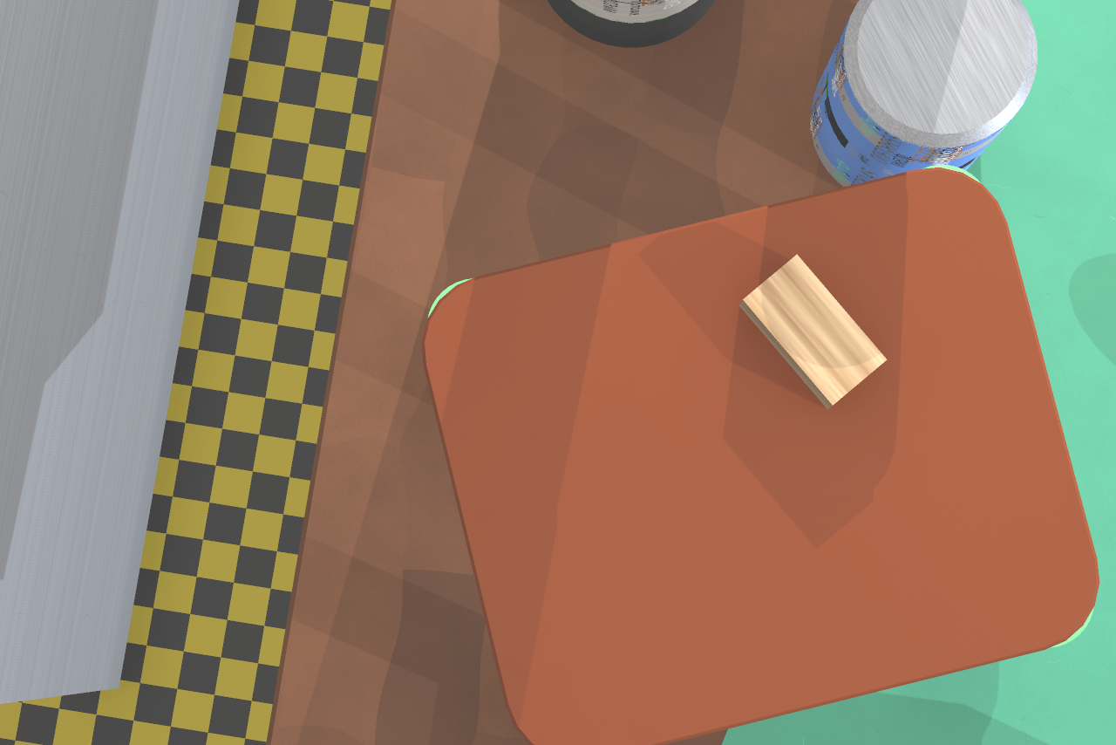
Depth of the can near (921, 85) from the viewer? Reply in plain English. Looks like 84.1 cm.
Camera-to-block near (812, 331) range? Reply in plain English. The depth is 73.3 cm.
How far is the point at (922, 52) from me, looking through this camera? Reply in plain English. Around 84.2 cm.
Tell me the distance between the camera and the point at (996, 61). Reply in plain English. The camera is 84.2 cm from the point at (996, 61).
Guess how far the point at (374, 70) is from the lens. Reply in plain English. 177.8 cm from the camera.
At what distance from the camera does the point at (907, 452) appear? Reply in plain English. Roughly 74.4 cm from the viewpoint.
